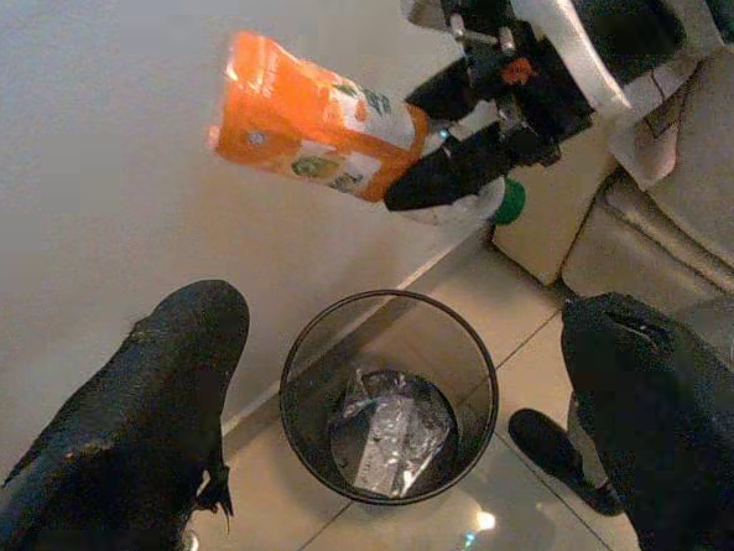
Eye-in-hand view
Find the green cap and give the pixel. If something is missing from the image, reply 'absent'.
Answer: x=511, y=199
